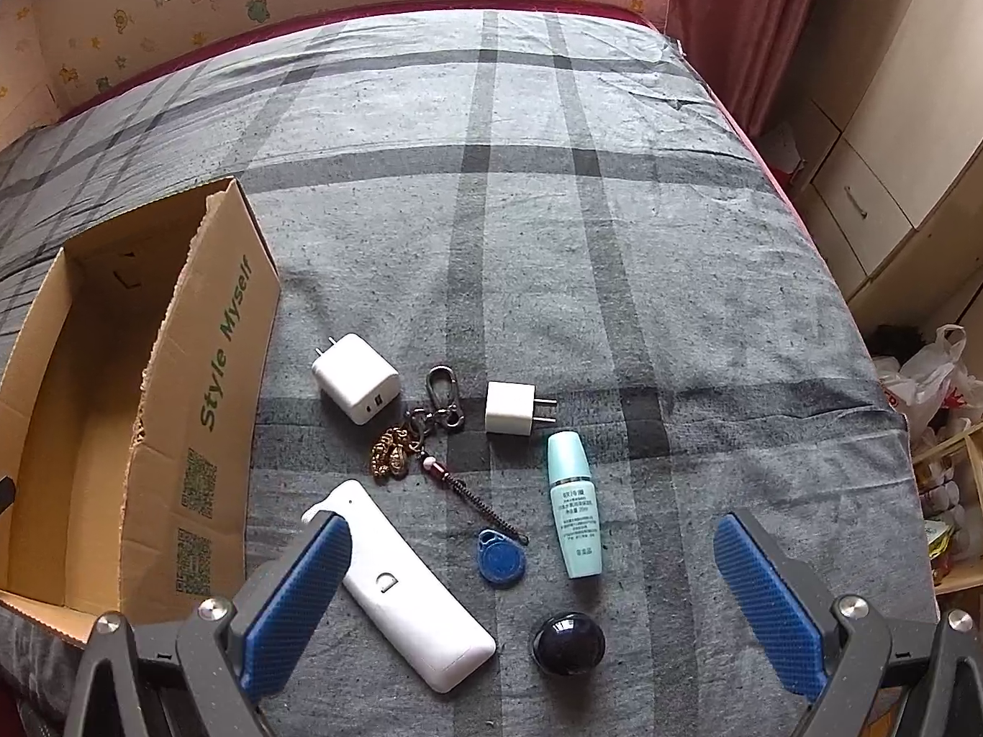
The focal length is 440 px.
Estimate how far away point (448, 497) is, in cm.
25.8
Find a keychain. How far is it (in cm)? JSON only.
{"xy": [419, 434], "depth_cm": 28.0}
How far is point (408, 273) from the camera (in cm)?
33.6
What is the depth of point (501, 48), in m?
0.556
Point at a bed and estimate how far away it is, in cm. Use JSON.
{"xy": [545, 190], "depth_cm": 39.8}
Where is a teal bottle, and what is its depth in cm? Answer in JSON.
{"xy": [574, 506], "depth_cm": 24.2}
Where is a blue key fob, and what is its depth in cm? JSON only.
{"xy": [502, 560], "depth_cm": 23.9}
